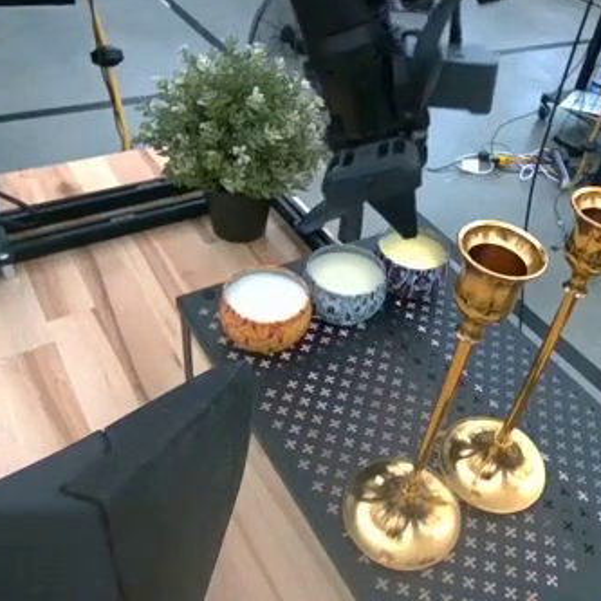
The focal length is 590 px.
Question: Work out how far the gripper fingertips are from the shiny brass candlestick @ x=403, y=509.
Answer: 23.5 centimeters

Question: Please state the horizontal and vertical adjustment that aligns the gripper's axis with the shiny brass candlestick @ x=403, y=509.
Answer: right by 0.2 centimeters, down by 17.4 centimeters

